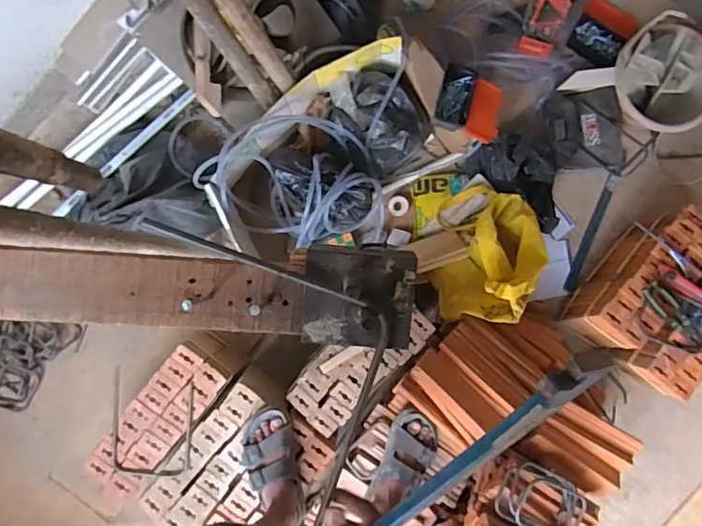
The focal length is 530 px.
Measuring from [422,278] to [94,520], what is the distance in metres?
1.050

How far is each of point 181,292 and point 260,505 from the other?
2.817 feet

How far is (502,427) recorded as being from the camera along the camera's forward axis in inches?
12.54

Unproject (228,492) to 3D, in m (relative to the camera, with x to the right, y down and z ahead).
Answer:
(-0.266, 0.502, 1.167)

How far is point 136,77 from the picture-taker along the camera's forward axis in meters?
1.344

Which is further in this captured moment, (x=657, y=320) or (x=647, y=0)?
(x=647, y=0)

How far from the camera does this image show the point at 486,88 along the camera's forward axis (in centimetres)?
121.6

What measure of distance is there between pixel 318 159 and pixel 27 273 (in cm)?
79.6

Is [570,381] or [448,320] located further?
[448,320]

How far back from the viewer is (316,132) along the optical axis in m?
1.289

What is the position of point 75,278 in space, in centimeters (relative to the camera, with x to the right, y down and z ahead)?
(-22.4, 1.3, 43.9)

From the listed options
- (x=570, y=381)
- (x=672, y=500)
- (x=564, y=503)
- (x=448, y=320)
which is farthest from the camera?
(x=672, y=500)

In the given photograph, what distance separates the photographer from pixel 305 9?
1242mm

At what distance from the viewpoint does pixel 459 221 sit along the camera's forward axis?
51.52 inches

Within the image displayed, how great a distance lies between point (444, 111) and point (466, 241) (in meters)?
0.312

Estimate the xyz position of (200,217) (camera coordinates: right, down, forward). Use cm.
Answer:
(-35.1, -10.7, 125.3)

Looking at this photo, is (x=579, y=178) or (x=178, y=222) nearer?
(x=178, y=222)

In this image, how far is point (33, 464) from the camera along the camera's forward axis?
4.558ft

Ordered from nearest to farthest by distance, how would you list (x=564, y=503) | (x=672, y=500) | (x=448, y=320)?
1. (x=564, y=503)
2. (x=448, y=320)
3. (x=672, y=500)

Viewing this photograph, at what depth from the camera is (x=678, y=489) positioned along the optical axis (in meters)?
1.385

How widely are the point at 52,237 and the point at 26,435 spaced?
102.7 centimetres

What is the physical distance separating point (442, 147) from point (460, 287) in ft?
1.218

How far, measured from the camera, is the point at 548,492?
1.052 m
